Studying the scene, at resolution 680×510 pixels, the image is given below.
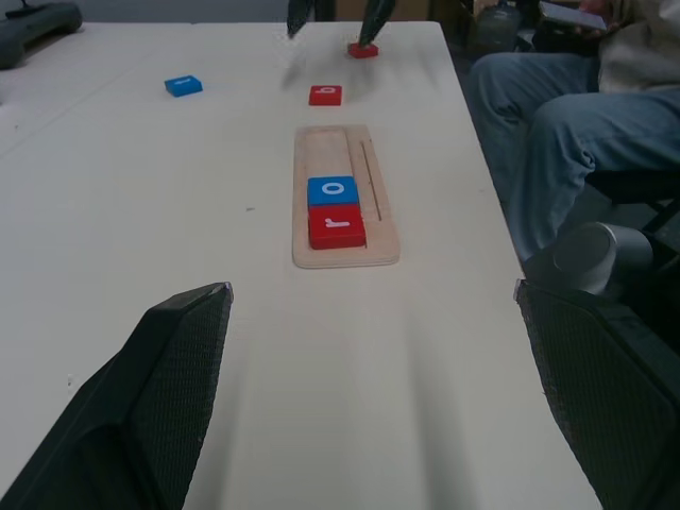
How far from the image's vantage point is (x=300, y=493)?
0.149m

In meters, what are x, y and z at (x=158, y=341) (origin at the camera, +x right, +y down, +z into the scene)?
(-0.030, 0.014, 0.068)

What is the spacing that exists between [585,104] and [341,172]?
33.53 inches

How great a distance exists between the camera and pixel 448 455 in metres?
0.158

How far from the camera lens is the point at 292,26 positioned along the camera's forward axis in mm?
389

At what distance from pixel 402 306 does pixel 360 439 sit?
0.070 meters

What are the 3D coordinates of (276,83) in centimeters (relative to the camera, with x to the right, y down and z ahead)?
(-6.7, -18.2, 43.9)

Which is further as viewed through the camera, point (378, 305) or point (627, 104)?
point (627, 104)

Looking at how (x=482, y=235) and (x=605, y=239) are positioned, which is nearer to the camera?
(x=482, y=235)

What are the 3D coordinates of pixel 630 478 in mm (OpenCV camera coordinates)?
(45, 34, 64)

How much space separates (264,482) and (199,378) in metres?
0.092

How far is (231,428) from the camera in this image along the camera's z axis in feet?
0.541

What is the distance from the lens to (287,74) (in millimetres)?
457

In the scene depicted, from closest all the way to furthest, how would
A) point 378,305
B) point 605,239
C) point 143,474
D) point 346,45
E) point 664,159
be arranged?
point 143,474
point 378,305
point 605,239
point 346,45
point 664,159

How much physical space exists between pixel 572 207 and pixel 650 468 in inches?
39.43

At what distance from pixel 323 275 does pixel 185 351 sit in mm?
154

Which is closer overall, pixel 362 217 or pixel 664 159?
pixel 362 217

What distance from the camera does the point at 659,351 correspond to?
0.065 meters

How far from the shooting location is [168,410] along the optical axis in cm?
6.7

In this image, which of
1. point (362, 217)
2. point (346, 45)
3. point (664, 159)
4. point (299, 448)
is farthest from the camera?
point (664, 159)

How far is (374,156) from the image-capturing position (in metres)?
0.316

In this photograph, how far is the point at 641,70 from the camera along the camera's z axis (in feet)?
3.021
